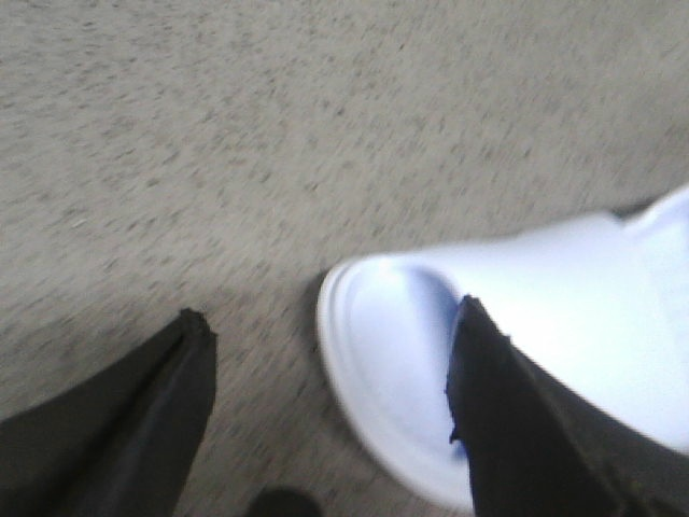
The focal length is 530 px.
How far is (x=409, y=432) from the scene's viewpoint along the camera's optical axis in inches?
6.94

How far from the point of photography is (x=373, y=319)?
19.1 centimetres

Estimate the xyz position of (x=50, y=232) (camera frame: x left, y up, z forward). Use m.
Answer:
(0.106, 0.001, 0.191)

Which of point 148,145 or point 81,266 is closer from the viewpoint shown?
point 81,266

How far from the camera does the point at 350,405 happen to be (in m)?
0.173

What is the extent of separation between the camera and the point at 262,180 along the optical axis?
22.9 cm

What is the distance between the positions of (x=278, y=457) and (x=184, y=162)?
0.122 m

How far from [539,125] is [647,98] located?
104 mm

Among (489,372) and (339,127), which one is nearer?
(489,372)

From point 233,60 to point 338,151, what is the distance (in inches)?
2.58

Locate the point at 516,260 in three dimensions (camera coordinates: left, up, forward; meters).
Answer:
(-0.067, -0.010, 0.208)

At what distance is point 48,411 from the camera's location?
74 mm

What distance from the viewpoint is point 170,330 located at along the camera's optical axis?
101mm

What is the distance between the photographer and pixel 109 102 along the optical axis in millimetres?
220

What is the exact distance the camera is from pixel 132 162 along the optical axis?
0.213 m

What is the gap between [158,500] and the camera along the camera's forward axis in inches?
3.47

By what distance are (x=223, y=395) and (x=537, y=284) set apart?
0.405 ft

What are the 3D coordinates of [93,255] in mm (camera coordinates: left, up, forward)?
(92, -8, 193)

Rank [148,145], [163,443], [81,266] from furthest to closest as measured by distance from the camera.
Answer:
1. [148,145]
2. [81,266]
3. [163,443]

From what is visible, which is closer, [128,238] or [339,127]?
[128,238]

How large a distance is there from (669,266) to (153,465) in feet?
0.923

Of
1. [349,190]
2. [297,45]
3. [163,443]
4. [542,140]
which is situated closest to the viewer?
[163,443]

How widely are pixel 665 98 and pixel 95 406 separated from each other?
397 mm
